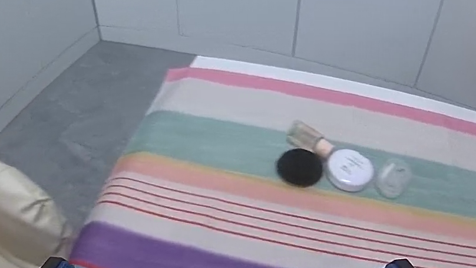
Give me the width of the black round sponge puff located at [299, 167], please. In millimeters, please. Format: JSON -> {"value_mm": 55}
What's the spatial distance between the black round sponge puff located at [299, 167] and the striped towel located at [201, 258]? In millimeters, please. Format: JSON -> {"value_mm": 159}
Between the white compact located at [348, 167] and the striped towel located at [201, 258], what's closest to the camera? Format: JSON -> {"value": "striped towel"}
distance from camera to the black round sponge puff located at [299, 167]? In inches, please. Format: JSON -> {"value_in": 17}
